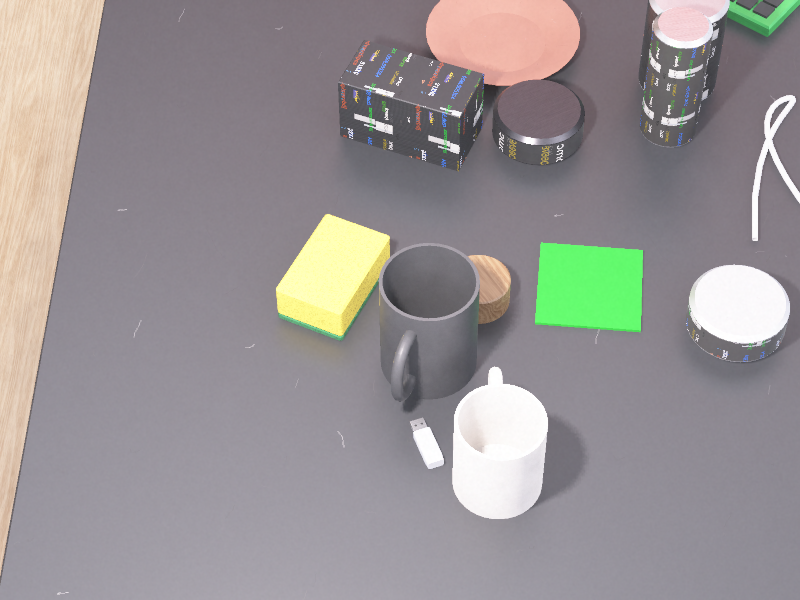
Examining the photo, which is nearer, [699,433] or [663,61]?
[699,433]

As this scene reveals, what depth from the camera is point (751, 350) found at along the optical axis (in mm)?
1546

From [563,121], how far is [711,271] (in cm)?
21.5

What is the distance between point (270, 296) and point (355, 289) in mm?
88

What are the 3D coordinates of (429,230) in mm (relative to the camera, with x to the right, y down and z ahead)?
(27, -63, 1658)

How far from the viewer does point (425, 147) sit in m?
1.695

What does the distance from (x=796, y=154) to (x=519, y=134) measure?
26.2 cm

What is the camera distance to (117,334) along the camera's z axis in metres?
1.586

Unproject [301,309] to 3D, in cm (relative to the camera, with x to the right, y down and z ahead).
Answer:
(-8.4, 0.8, 157.0)

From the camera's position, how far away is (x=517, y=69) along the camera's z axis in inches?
70.12

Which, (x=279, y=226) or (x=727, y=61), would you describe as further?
(x=727, y=61)

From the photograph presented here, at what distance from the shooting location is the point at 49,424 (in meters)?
1.527

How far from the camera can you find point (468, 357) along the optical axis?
1522mm

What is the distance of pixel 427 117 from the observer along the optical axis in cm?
166.4

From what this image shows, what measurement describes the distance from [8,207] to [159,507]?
4.557 ft

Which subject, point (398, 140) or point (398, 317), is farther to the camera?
point (398, 140)

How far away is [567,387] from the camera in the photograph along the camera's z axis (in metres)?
1.548
